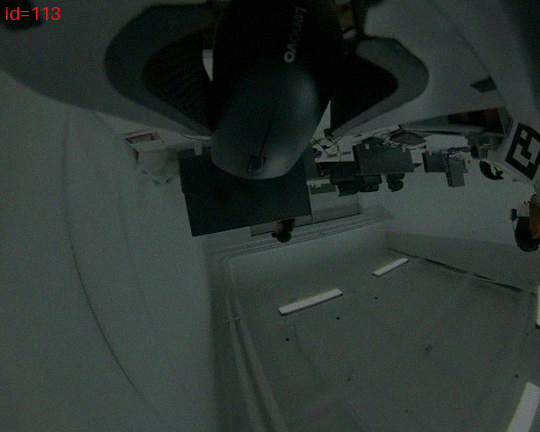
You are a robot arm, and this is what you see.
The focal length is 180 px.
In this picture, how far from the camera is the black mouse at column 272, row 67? 0.07 m.
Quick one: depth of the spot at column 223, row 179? 0.81 m.
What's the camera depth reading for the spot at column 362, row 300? 3.26 m.
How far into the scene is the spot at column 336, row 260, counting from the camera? 4.25 m.
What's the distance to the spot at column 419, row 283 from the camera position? 3.29 m.
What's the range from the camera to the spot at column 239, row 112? 0.09 m.
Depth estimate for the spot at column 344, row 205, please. 4.79 m.
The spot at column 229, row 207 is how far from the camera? 0.82 m.
